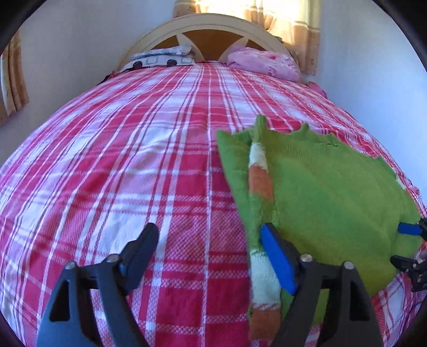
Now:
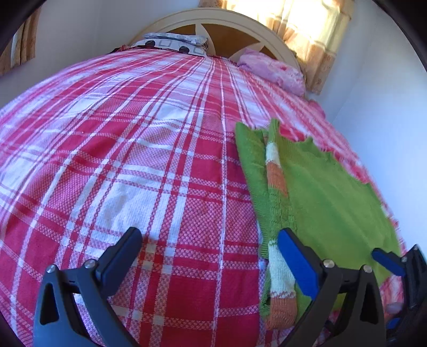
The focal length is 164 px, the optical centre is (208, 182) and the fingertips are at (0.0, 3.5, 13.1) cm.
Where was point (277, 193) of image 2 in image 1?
[258, 199]
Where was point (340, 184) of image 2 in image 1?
[343, 167]
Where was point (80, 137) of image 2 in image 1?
[79, 176]
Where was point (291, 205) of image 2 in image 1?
[275, 209]
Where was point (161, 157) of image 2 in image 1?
[148, 182]
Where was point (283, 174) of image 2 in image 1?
[269, 175]
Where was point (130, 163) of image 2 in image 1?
[121, 192]
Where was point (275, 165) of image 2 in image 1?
[257, 168]
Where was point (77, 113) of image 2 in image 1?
[75, 154]
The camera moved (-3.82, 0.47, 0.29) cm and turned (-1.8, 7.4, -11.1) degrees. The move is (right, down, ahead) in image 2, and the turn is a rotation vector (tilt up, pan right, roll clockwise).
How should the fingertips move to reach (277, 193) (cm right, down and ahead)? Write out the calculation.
Same point in image 1: (258, 199)
Lens distortion: small
Without the rotation = (258, 199) rotated by (1.8, -7.4, 11.1) degrees = (232, 200)
Parallax in x = 232 - 277 = -45 px
Pixels from centre = 232 - 208 = 24 px
Depth = (focal length × move right - pixels from centre × move ahead) / parallax = (164 × (-3.82) - 24 × 0.29) / (-45) = (-626.48 - 6.96) / (-45) = -633.44 / (-45) = 14.1 cm
Right of the camera ≈ 6.4 cm
Down from the camera ≈ 1.0 cm
Offset = (right, down, depth) - fingertips = (6.4, 1.0, 14.1) - (0.0, 3.5, 13.1) = (6.4, -2.5, 1.0) cm
Would closing now pinch that exact spot? no
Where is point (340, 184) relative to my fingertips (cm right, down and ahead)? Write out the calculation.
Same point in image 1: (343, 167)
Lens distortion: significant, but it mostly cancels in the depth
Without the rotation = (343, 167) rotated by (1.8, -7.4, 11.1) degrees = (312, 185)
Parallax in x = 312 - 340 = -28 px
Pixels from centre = 312 - 208 = 104 px
Depth = (focal length × move right - pixels from centre × move ahead) / parallax = (164 × (-3.82) - 104 × 0.29) / (-28) = (-626.48 - 30.16) / (-28) = -656.64 / (-28) = 23.5 cm
Right of the camera ≈ 25.0 cm
Down from the camera ≈ 0.3 cm
Offset = (right, down, depth) - fingertips = (25.0, 0.3, 23.5) - (0.0, 3.5, 13.1) = (25.0, -3.2, 10.4) cm
Would closing now pinch that exact spot? no
